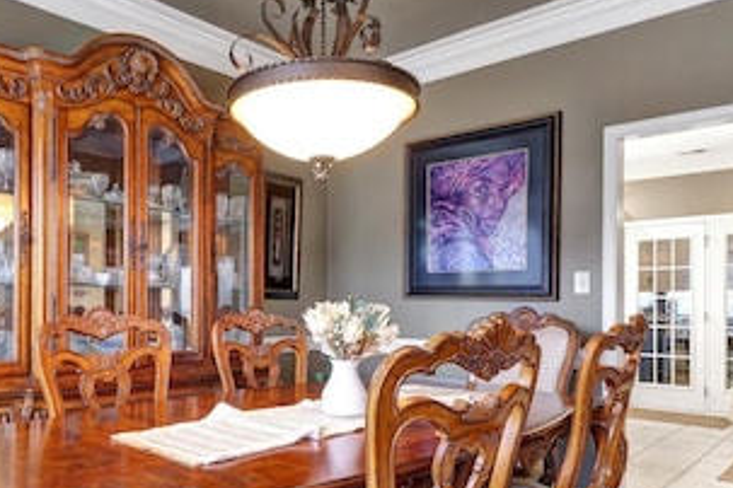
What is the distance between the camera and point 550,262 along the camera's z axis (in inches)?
144

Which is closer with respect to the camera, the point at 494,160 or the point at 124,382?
the point at 124,382

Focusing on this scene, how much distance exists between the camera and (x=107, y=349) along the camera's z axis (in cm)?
274

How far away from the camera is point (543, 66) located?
3.80 m

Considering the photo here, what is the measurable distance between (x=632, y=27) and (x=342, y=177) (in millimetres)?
1840

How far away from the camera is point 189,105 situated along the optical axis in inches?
122

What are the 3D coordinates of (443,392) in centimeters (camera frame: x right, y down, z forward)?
(24, 50, 216)

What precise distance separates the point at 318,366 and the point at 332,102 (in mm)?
3096

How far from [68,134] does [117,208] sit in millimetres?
395

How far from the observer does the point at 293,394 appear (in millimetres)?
2305

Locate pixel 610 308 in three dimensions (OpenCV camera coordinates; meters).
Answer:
(1.18, 0.34, 3.46)

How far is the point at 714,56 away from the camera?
131 inches

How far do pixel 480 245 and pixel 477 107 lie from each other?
806 mm

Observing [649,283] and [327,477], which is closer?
[327,477]

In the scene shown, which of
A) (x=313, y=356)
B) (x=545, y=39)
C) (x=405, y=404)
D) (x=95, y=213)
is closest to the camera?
(x=405, y=404)

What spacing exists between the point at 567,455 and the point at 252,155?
228 cm

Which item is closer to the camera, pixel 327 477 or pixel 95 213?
pixel 327 477

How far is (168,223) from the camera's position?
304 centimetres

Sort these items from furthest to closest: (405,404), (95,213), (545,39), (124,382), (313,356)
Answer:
(313,356) → (545,39) → (95,213) → (124,382) → (405,404)

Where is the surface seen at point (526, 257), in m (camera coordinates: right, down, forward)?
(0.83, 0.09, 3.74)

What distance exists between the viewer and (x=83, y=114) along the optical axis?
2.61 meters

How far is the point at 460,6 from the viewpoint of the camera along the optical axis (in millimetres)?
3598

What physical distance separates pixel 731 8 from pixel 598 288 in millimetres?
1357
